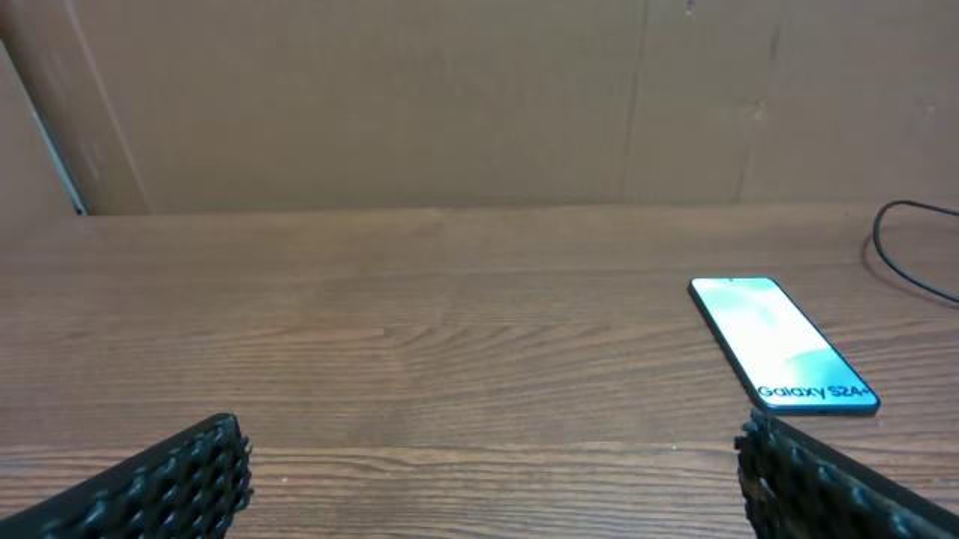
Prompt: distance left right from fingers to the phone, in centimetres? Answer in a sentence.
Response: I'd say 22cm to the right.

Prompt: What's the remaining forward stroke to the phone, in centimetres? Tell me briefly.
Response: About 23cm, forward only.

